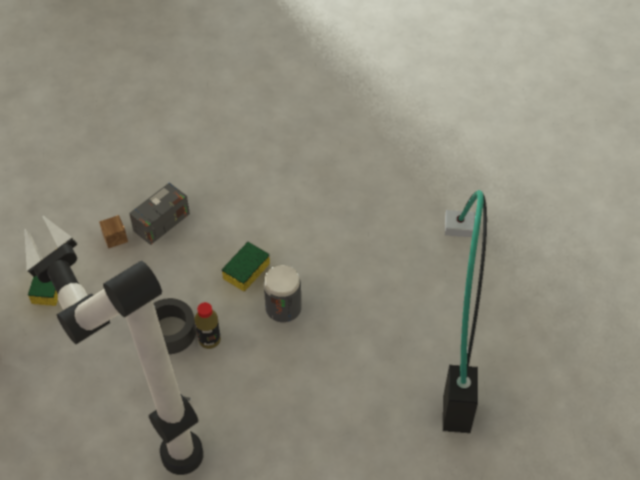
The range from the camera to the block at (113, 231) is 2.34m.
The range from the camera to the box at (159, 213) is 2.34m.
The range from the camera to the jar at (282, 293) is 2.16m.
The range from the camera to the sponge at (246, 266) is 2.29m.
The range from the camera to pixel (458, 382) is 2.01m.
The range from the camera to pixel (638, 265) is 2.34m.
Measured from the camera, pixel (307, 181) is 2.48m away.
